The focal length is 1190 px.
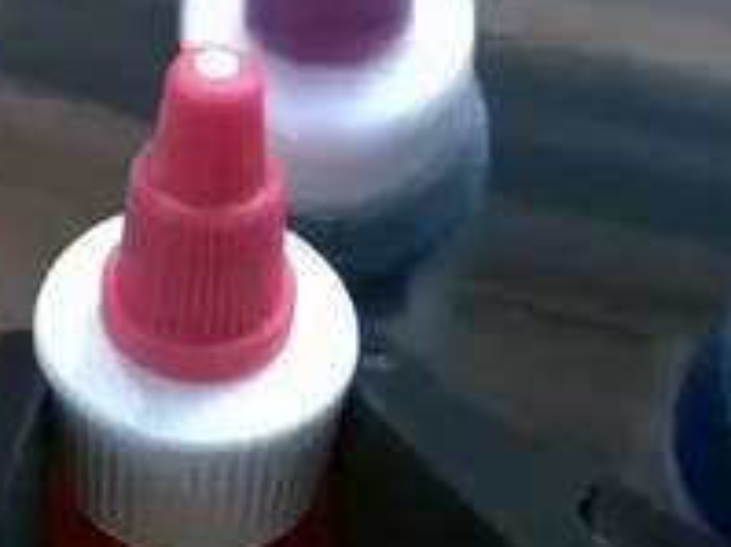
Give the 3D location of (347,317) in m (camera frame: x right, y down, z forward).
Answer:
(-0.002, 0.003, 0.097)

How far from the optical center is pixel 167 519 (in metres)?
0.095

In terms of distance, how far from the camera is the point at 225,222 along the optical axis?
8.4 centimetres

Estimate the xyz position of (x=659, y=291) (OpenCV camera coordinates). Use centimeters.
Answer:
(4.5, 0.2, 20.8)

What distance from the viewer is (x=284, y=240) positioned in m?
0.096

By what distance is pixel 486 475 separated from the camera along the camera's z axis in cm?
8.0

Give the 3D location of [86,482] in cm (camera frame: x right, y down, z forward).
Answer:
(-2.2, 1.7, 9.4)

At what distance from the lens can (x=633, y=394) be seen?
201 mm

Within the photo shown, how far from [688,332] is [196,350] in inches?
5.19

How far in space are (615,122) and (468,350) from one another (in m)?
0.043

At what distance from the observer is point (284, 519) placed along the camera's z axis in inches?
3.89

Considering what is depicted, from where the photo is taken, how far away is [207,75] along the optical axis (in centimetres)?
8.0

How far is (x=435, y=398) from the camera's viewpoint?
9.3 centimetres

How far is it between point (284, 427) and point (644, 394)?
0.394 ft

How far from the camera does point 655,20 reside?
216mm
